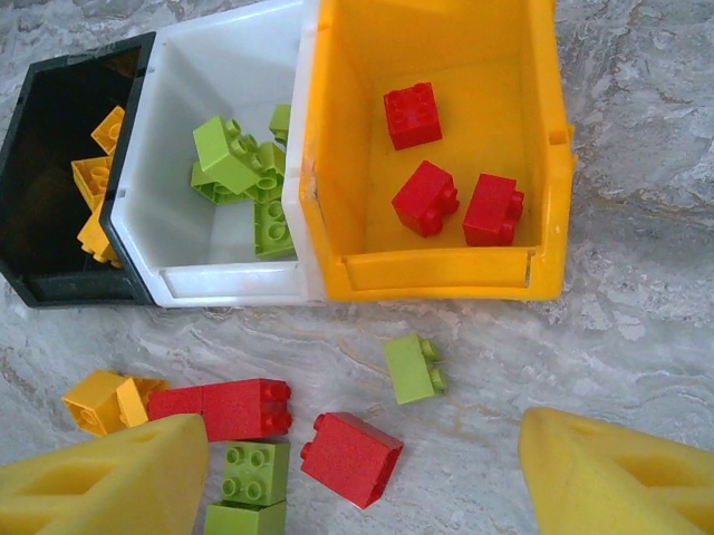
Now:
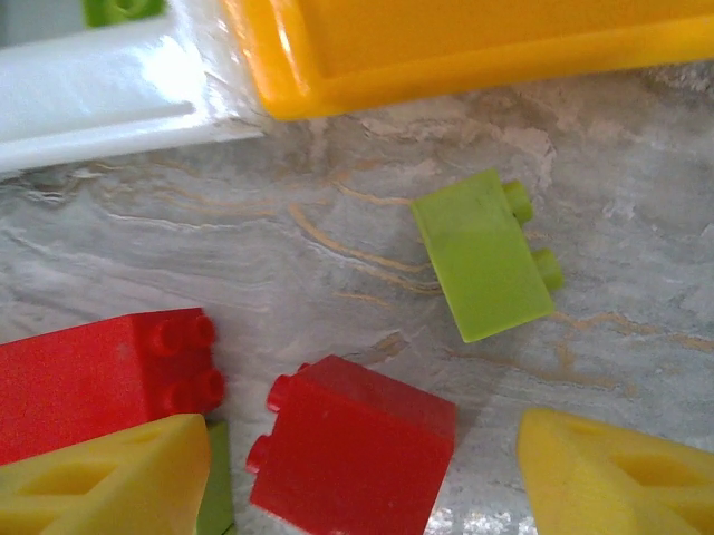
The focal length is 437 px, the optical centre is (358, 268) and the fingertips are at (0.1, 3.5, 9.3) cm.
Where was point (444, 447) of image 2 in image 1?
[391, 454]
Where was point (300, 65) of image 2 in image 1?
[344, 285]
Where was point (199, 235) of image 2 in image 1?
[289, 344]
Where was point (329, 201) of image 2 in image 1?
[354, 335]
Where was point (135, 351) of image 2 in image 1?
[259, 395]
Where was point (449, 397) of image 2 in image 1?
[401, 439]
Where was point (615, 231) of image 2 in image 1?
[484, 364]
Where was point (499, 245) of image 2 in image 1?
[414, 365]
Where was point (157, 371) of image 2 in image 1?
[267, 407]
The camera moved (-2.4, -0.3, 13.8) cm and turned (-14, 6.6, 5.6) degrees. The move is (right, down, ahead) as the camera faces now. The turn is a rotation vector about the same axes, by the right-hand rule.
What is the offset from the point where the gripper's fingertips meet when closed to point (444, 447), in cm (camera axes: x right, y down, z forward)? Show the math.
Match in image 1: (391, 454)
Lens distortion: small
Without the rotation = (391, 454) rotated by (14, -6.6, -5.6) degrees = (352, 336)
Parallax in y = 336 - 447 = -111 px
Pixels from centre = 336 - 268 = 68 px
Depth = (focal length · move down - pixels from centre · move ahead) / parallax = (437 · (-0.3) - 68 · 13.8) / (-111) = (-131.1 - 938.4) / (-111) = -1069.5 / (-111) = 9.6 cm
Right of the camera = (x - centre x) · depth / focal length = (444 - 358) · 9.6 / 437 = 1.9 cm
Down from the camera = (y - centre y) · depth / focal length = (447 - 268) · 9.6 / 437 = 3.9 cm
Offset = (right, down, depth) - fingertips = (1.9, 3.9, 9.6) - (0.1, 3.5, 9.3) = (1.8, 0.4, 0.3) cm
Would closing now pinch that exact spot? yes
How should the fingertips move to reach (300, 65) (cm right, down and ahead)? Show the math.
Match in image 1: (344, 285)
Lens distortion: small
Without the rotation = (344, 285) rotated by (14, -6.6, -5.6) degrees = (289, 180)
Parallax in y = 180 - 65 = 115 px
Pixels from centre = 180 - 268 = -88 px
Depth = (focal length · move down - pixels from centre · move ahead) / parallax = (437 · (-0.3) - (-88) · 13.8) / 115 = (-131.1 - (-1214.4)) / 115 = 1083.3 / 115 = 9.4 cm
Right of the camera = (x - centre x) · depth / focal length = (300 - 358) · 9.4 / 437 = -1.2 cm
Down from the camera = (y - centre y) · depth / focal length = (65 - 268) · 9.4 / 437 = -4.4 cm
Offset = (right, down, depth) - fingertips = (-1.2, -4.4, 9.4) - (0.1, 3.5, 9.3) = (-1.3, -7.9, 0.1) cm
Would closing now pinch that exact spot? no
